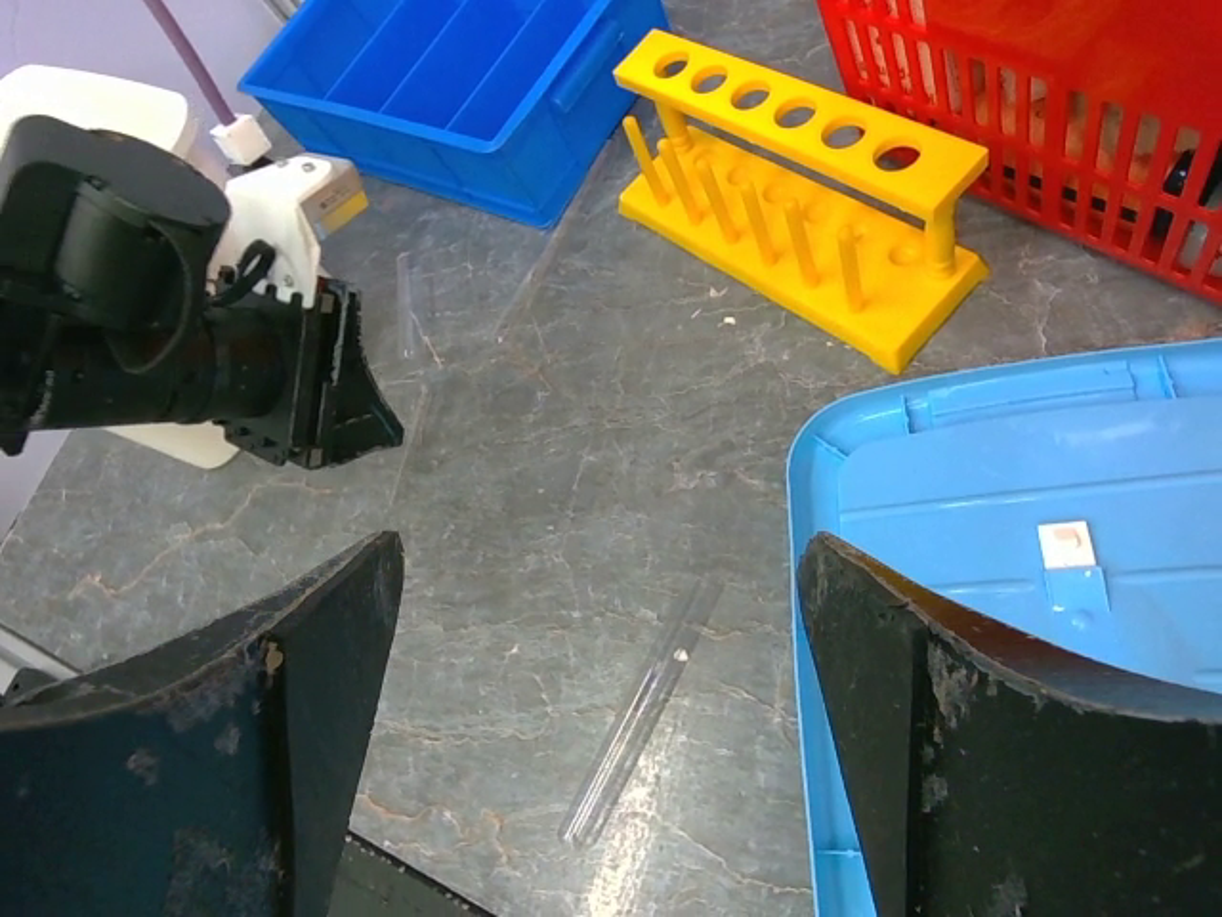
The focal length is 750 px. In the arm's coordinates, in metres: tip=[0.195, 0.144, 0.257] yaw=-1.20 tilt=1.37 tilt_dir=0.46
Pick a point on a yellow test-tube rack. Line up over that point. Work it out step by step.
Yellow test-tube rack: at (875, 277)
Going straight down, the gripper lands at: (810, 713)
Gap right in the image ≈ 0.069 m
Gap up in the image ≈ 0.226 m
Image right, in the arm's axes = (cos(yaw), sin(yaw)) = (cos(-1.20), sin(-1.20)) = (0.362, -0.932)
Image up, in the arm's axes = (-sin(yaw), cos(yaw)) = (0.932, 0.362)
Move = gap right * image right + gap up * image up = 0.069 * (0.362, -0.932) + 0.226 * (0.932, 0.362) = (0.236, 0.018) m
New position = tip + move = (0.195, 0.144) + (0.236, 0.018) = (0.431, 0.162) m
Distance to move = sqrt(0.236^2 + 0.018^2) = 0.237 m
Lined up already (within 0.02 m)? 0.237 >= 0.02, so no
